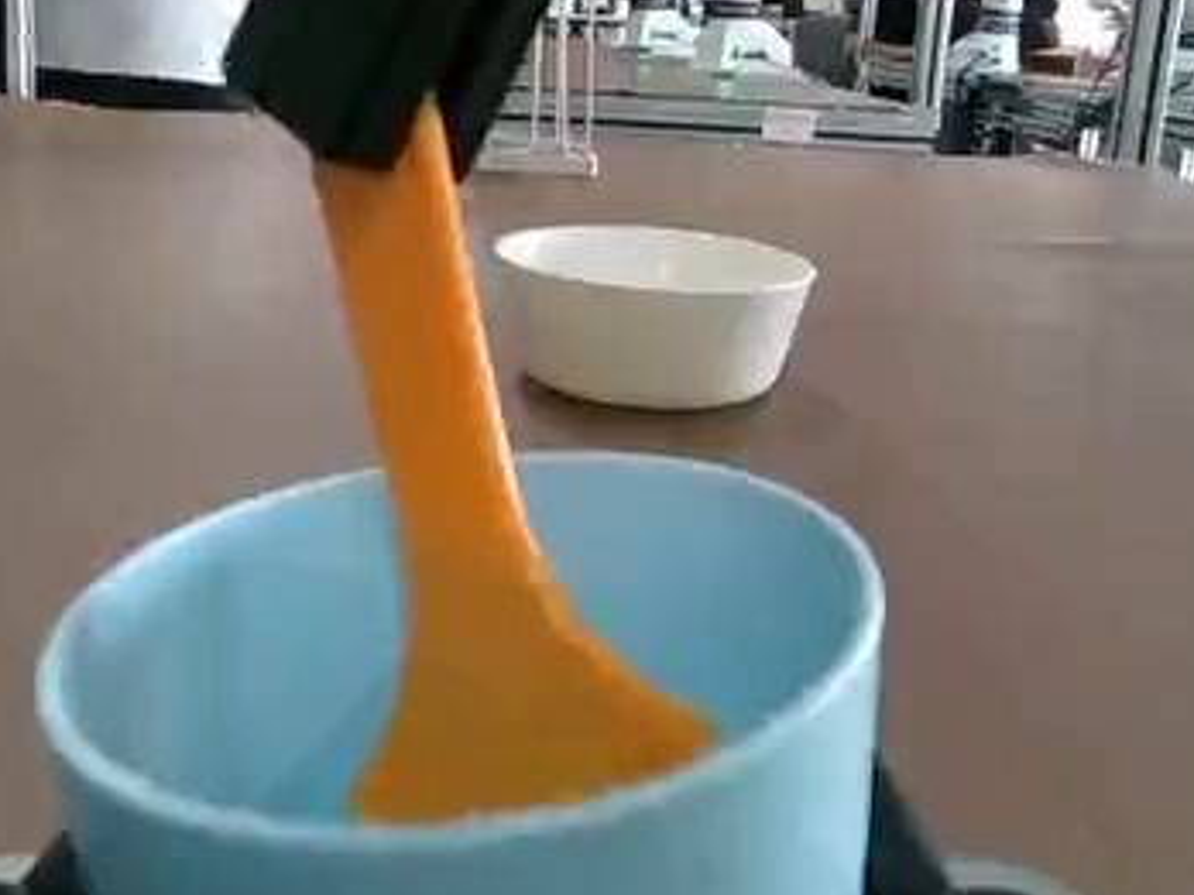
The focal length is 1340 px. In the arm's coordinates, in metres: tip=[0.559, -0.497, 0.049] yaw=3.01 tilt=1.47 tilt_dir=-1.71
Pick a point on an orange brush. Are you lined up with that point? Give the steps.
Orange brush: pixel (451, 485)
Where the gripper would land if it went straight down: (518, 759)
Offset right in the image ≈ -0.007 m
Offset up in the image ≈ -0.017 m (measured in the arm's xy plane; from this camera angle, the point appears above the landing spot)
Image right, in the arm's axes = (cos(yaw), sin(yaw)) = (cos(3.01), sin(3.01)) = (-0.991, 0.131)
Image up, in the arm's axes = (-sin(yaw), cos(yaw)) = (-0.131, -0.991)
Move = offset right * image right + offset up * image up = -0.007 * (-0.991, 0.131) + (-0.017) * (-0.131, -0.991) = (0.009, 0.016) m
New position = tip + move = (0.559, -0.497) + (0.009, 0.016) = (0.568, -0.481) m
Length of the move = sqrt(0.009^2 + 0.016^2) = 0.018 m
Lined up (within 0.02 m)? 0.018 < 0.02, so yes
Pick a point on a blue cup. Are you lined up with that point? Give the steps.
Blue cup: pixel (464, 862)
Where the gripper would land if it went straight down: (518, 759)
Offset right in the image ≈ 0.001 m
Offset up in the image ≈ -0.066 m
Image right, in the arm's axes = (cos(yaw), sin(yaw)) = (cos(3.01), sin(3.01)) = (-0.991, 0.131)
Image up, in the arm's axes = (-sin(yaw), cos(yaw)) = (-0.131, -0.991)
Move = offset right * image right + offset up * image up = 0.001 * (-0.991, 0.131) + (-0.066) * (-0.131, -0.991) = (0.008, 0.066) m
New position = tip + move = (0.559, -0.497) + (0.008, 0.066) = (0.567, -0.431) m
Length of the move = sqrt(0.008^2 + 0.066^2) = 0.066 m
Lined up (within 0.02 m)? 0.066 >= 0.02, so no
